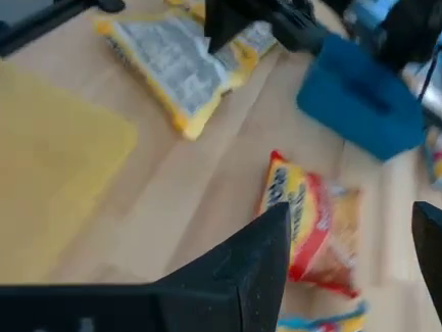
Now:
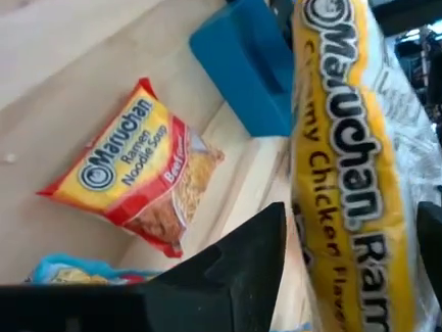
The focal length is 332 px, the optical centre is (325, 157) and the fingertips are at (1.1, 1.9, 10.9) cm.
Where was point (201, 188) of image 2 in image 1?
[354, 227]
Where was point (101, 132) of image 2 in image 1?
[258, 207]
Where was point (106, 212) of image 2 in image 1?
[285, 272]
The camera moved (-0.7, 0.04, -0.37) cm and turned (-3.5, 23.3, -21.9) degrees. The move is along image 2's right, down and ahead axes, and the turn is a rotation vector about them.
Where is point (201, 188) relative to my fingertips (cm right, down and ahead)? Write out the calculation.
In image 1: (354, 227)
Lens distortion: small
Corrected for the turn = (354, 227) rotated by (3.5, -23.3, 21.9) degrees = (192, 189)
Shift in x = 192 − 201 = -9 px, too small to triangulate
Depth ≈ 32.2 cm
Right of the camera = (x − centre x) × depth / focal length = (201 − 325) × 32.2 / 332 = -12.0 cm
Down from the camera = (y − centre y) × depth / focal length = (188 − 157) × 32.2 / 332 = 3.0 cm
Offset = (right, down, depth) − fingertips = (-12.0, 3.0, 32.2) − (1.1, 1.9, 10.9) = (-13.1, 1.1, 21.3) cm
Would closing now pinch that exact spot? no
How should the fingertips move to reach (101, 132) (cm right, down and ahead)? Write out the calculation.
In image 1: (258, 207)
Lens distortion: small, but there's too little parallax to triangulate reliably
Depth ≈ 26.8 cm
Right of the camera ≈ -18.3 cm
Down from the camera ≈ -2.1 cm
Offset = (right, down, depth) − fingertips = (-18.3, -2.1, 26.8) − (1.1, 1.9, 10.9) = (-19.4, -4.0, 15.9) cm
Would closing now pinch that exact spot? no
